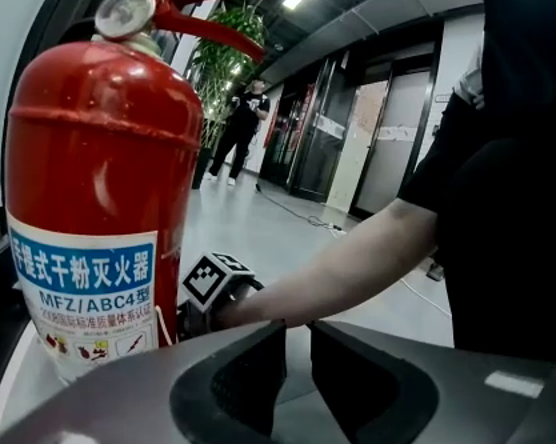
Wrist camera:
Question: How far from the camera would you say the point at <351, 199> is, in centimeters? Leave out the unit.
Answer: 326.6

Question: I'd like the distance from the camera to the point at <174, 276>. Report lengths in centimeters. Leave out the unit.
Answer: 13.9

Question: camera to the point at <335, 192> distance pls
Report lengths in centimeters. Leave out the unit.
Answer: 360.4

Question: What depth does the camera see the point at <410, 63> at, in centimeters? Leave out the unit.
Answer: 222.1

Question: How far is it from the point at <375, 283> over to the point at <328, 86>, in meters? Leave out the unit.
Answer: 3.937

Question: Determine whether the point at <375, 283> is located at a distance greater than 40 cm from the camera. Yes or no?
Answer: no

